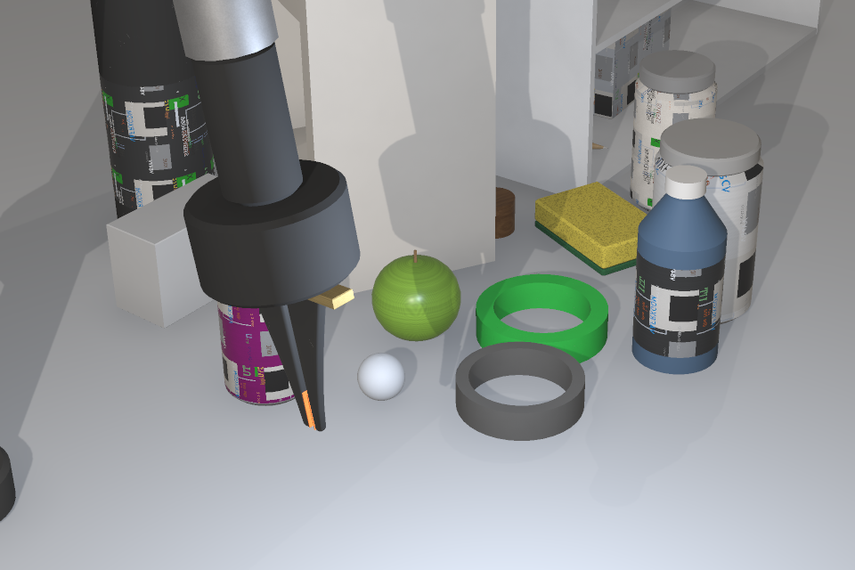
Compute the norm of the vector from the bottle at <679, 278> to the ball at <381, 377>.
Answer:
23 centimeters
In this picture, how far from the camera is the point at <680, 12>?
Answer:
190 centimeters
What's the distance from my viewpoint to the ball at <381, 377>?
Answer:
124 centimeters
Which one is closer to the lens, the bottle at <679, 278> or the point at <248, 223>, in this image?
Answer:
the point at <248, 223>
